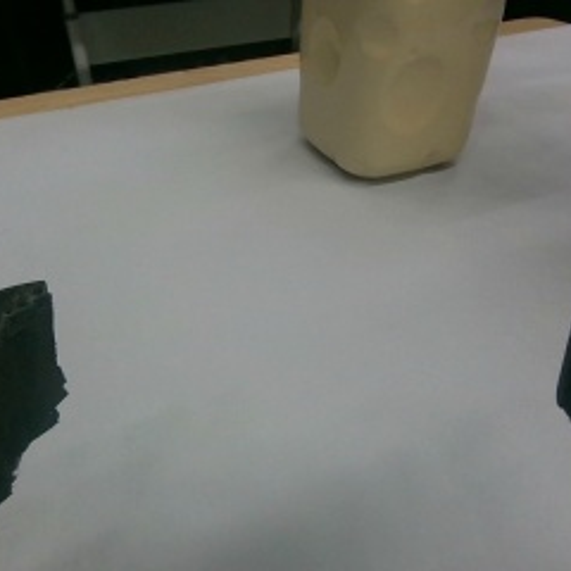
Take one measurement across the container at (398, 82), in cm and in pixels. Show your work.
True size ≈ 9.7 cm
Edge pixels: (300, 89), (481, 89)
Size in the image = 481 − 300 = 181 px
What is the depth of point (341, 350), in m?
0.196
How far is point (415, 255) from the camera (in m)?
0.240
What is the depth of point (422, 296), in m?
0.219
